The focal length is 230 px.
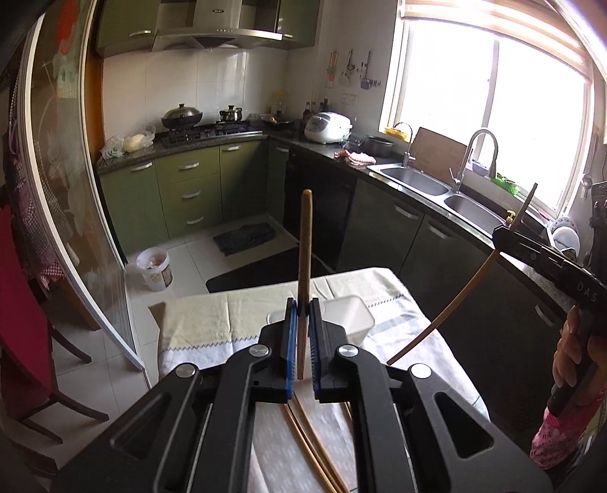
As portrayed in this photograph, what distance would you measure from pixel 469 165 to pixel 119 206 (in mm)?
2215

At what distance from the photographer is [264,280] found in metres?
1.51

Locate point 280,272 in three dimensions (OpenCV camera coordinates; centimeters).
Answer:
(-14.1, 16.1, 157.3)

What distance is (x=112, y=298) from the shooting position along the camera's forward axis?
876 millimetres

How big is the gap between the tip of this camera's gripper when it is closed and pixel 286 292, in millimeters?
409

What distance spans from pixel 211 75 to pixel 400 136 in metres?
1.61

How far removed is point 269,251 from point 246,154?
2.474ft

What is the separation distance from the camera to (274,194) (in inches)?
71.69

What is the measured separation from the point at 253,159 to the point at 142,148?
2.792 ft

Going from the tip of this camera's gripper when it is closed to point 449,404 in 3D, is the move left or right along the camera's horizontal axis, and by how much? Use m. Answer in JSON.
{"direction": "right", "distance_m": 0.046}

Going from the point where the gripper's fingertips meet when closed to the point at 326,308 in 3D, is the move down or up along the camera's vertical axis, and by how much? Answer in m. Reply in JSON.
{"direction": "down", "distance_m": 0.051}

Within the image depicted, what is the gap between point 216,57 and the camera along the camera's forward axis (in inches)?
54.44

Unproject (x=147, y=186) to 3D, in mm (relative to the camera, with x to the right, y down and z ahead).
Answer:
(-1015, -411, 1259)

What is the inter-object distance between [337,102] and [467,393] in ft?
6.53

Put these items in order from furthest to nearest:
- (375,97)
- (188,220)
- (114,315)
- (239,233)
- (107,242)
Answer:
(239,233)
(188,220)
(375,97)
(107,242)
(114,315)

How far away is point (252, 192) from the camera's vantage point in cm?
183.8

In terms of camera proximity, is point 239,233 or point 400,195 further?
point 239,233

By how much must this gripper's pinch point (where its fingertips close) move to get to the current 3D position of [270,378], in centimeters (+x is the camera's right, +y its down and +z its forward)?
(-1.0, 0.9, -6.1)

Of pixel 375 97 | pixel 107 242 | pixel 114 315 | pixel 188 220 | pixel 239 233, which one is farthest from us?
pixel 239 233

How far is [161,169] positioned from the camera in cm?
125.8

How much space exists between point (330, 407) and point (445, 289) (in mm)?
816

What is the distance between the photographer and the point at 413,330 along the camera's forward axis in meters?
0.47

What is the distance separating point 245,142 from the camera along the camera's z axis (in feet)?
5.02

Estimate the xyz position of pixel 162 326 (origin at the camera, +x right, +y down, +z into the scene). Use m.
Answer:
(-0.297, 0.165, 0.414)

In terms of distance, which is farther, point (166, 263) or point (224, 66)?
point (224, 66)

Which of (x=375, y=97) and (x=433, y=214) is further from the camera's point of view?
(x=375, y=97)

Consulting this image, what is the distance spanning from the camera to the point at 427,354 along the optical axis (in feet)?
1.37
